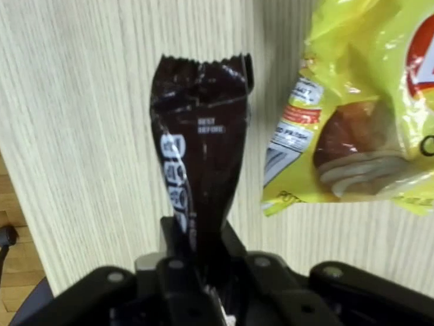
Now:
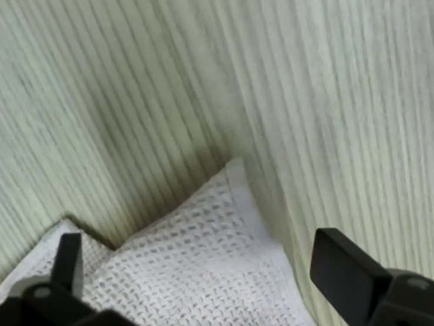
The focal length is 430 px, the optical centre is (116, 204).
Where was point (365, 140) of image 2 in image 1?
hidden
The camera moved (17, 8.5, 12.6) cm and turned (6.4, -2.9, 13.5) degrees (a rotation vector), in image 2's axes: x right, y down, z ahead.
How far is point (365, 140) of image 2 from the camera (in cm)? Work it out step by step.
Same point in image 1: hidden, so can't triangulate
Depth ≈ 19.2 cm
